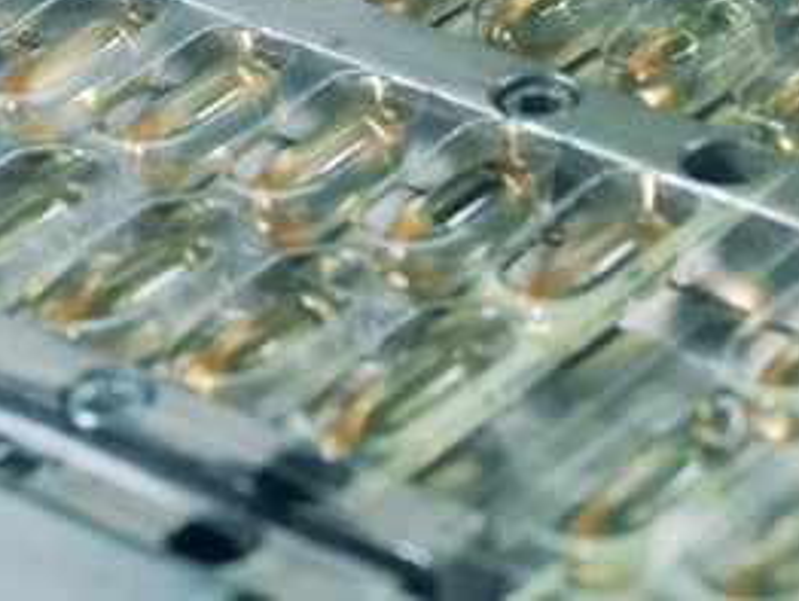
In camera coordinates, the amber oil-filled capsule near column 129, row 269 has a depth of 0.648 metres.
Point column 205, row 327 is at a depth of 0.637 metres.
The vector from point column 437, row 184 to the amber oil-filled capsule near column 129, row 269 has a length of 0.034 metres.
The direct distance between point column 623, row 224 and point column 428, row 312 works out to 0.026 metres.
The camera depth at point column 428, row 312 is 0.634 metres.
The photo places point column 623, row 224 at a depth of 0.649 metres.
